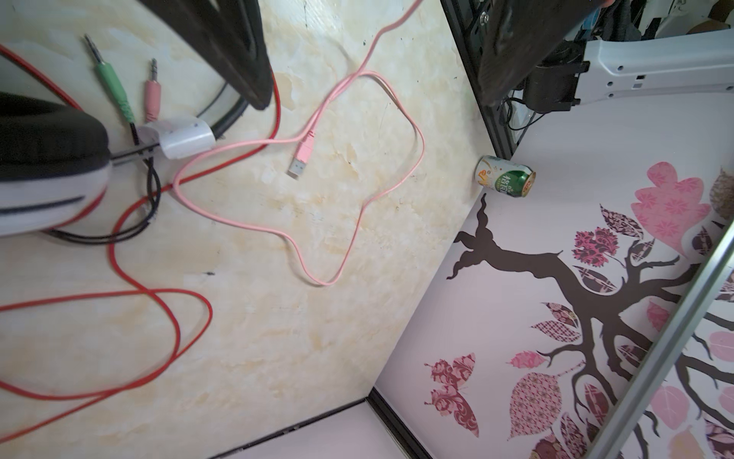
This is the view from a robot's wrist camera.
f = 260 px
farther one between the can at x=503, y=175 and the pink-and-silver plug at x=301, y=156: the can
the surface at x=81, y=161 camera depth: 13.1 centimeters
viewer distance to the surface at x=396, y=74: 33.8 centimeters
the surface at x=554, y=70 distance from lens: 36.2 centimeters
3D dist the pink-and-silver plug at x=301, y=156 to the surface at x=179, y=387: 30.0 centimeters
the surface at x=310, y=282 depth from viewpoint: 38.9 centimeters
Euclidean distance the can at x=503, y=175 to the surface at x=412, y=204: 22.3 centimeters
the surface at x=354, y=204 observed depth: 38.6 centimeters
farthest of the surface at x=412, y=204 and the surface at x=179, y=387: the surface at x=412, y=204
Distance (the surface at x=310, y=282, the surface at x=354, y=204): 12.8 centimeters
